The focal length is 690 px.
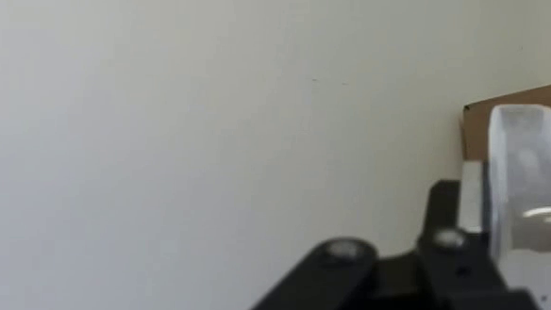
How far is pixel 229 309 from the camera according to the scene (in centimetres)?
74.0

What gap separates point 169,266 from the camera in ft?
2.298

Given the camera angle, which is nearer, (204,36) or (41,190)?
(41,190)

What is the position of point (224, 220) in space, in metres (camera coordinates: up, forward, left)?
(-0.069, 0.753, 0.051)

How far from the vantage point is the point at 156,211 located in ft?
2.297

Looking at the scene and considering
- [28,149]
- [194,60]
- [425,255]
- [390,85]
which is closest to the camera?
[425,255]

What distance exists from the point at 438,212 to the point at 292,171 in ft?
2.267

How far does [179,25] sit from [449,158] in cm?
51.5

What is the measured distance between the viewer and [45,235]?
2.034ft

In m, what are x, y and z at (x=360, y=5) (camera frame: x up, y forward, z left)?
(0.214, 0.971, -0.121)

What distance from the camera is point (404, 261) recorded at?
0.422 feet

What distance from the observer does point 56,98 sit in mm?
643

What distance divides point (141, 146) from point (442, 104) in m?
0.555

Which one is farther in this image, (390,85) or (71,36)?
(390,85)

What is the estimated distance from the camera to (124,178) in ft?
2.234

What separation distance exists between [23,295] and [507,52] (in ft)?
3.229

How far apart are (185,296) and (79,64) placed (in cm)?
24.0

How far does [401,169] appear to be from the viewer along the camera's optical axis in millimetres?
983

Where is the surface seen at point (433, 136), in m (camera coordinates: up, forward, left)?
(0.029, 1.054, -0.245)

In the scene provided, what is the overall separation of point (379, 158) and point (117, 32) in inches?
15.98

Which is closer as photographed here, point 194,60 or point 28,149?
point 28,149

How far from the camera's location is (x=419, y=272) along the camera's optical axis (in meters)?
0.124

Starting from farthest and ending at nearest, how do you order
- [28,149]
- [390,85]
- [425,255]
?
[390,85], [28,149], [425,255]
